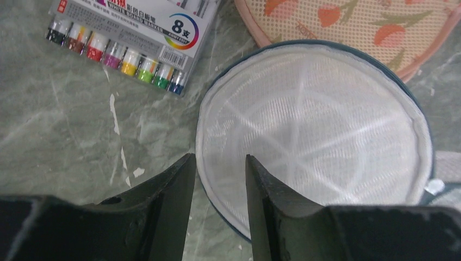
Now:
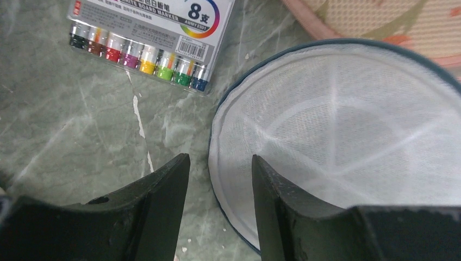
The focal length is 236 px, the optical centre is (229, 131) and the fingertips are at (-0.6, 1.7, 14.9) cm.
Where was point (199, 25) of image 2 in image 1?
[181, 38]
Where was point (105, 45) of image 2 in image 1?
[88, 45]
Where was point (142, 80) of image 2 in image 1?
[120, 80]
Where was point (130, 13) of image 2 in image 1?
[118, 19]
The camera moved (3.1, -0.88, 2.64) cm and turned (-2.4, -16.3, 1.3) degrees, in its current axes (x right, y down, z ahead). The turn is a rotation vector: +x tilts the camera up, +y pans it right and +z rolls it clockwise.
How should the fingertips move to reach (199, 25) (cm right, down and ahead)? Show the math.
In image 1: (181, 38)
Lens distortion: small
Corrected for the turn = (181, 38) rotated by (2.4, 16.3, -1.3) degrees = (246, 29)
Parallax in x = 246 - 199 = 47 px
Pixels from centre = 246 - 229 = 17 px
Depth = (focal length * move right - pixels from centre * move ahead) / parallax = (236 * 3.1 - 17 * 2.64) / 47 = (731.6 - 44.88) / 47 = 686.72 / 47 = 14.6 cm
Right of the camera = (x - centre x) * depth / focal length = (199 - 229) * 14.6 / 236 = -1.9 cm
Down from the camera = (y - centre y) * depth / focal length = (25 - 131) * 14.6 / 236 = -6.6 cm
Offset = (right, down, depth) - fingertips = (-1.9, -6.6, 14.6) - (-0.6, 1.7, 14.9) = (-1.3, -8.3, -0.3) cm
Is that point where the fingertips would close? no
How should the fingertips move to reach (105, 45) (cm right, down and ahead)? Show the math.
In image 1: (88, 45)
Lens distortion: small
Corrected for the turn = (88, 45) rotated by (2.4, 16.3, -1.3) degrees = (165, 46)
Parallax in x = 165 - 105 = 60 px
Pixels from centre = 165 - 229 = -64 px
Depth = (focal length * move right - pixels from centre * move ahead) / parallax = (236 * 3.1 - (-64) * 2.64) / 60 = (731.6 - (-168.96)) / 60 = 900.56 / 60 = 15.0 cm
Right of the camera = (x - centre x) * depth / focal length = (105 - 229) * 15.0 / 236 = -7.9 cm
Down from the camera = (y - centre y) * depth / focal length = (45 - 131) * 15.0 / 236 = -5.5 cm
Offset = (right, down, depth) - fingertips = (-7.9, -5.5, 15.0) - (-0.6, 1.7, 14.9) = (-7.3, -7.2, 0.1) cm
Is that point where the fingertips would close? no
